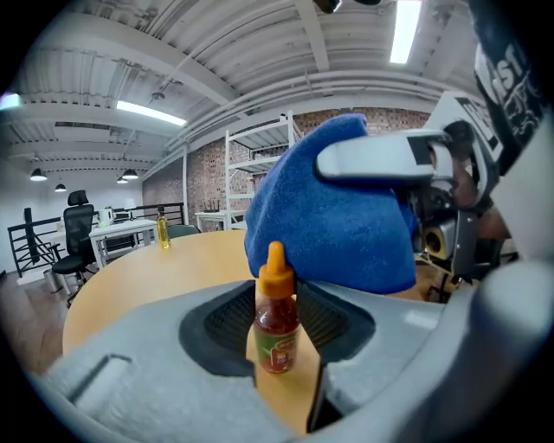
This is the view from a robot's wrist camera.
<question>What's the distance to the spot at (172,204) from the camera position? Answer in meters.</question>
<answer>Depth: 2.81 m.</answer>
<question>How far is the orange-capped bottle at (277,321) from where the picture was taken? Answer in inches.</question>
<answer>Somewhere near 4 in.</answer>
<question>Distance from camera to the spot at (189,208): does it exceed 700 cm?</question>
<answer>no</answer>
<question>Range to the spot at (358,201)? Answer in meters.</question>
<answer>Roughly 0.10 m from the viewpoint.</answer>
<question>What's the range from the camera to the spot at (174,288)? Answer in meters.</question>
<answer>It's roughly 0.28 m from the lens.</answer>
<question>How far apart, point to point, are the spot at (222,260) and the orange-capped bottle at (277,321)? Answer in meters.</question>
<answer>It comes to 0.42 m.</answer>
